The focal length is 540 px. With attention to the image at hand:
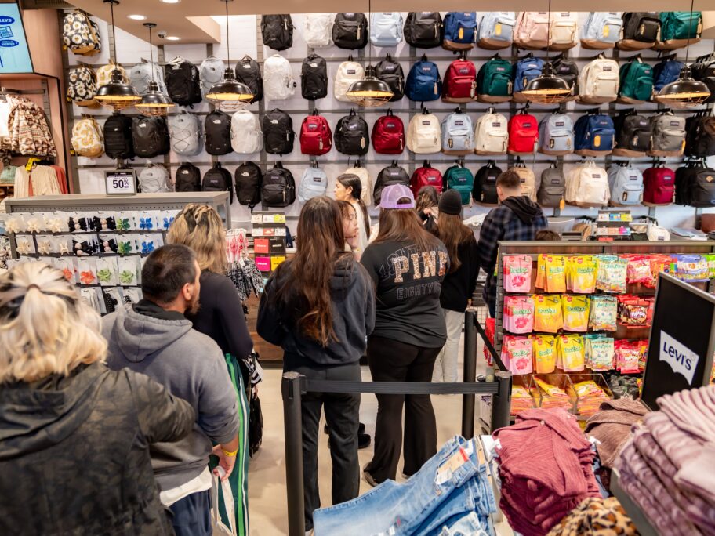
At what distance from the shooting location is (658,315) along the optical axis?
148 centimetres

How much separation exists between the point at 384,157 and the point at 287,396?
16.6ft

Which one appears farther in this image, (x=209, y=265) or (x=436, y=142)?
(x=436, y=142)

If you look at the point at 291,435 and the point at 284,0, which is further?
the point at 284,0

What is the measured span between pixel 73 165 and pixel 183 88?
6.58ft

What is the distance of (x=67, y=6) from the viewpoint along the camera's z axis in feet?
20.9

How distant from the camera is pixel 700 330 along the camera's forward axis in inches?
49.0

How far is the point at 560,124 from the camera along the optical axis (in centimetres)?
614

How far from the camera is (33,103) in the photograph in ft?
21.3

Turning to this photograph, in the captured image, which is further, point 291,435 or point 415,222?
point 415,222

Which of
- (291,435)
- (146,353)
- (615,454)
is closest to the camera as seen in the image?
(615,454)

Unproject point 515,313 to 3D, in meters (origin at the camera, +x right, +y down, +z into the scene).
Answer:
(0.93, 0.26, 3.17)

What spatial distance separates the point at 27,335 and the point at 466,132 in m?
5.60

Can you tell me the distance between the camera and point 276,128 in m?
6.27

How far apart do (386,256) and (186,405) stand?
1385 mm

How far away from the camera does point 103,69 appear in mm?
6103

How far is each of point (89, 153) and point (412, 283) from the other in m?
5.31

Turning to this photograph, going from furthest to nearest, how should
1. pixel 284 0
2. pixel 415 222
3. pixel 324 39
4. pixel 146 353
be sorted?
pixel 324 39, pixel 284 0, pixel 415 222, pixel 146 353

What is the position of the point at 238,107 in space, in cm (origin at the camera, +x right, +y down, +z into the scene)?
(-143, -193, 646)

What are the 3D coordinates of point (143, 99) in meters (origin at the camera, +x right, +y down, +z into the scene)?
(-2.06, -1.62, 5.15)

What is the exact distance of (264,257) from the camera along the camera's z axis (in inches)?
182

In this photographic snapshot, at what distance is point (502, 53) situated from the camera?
254 inches

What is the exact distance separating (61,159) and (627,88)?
6.88 meters
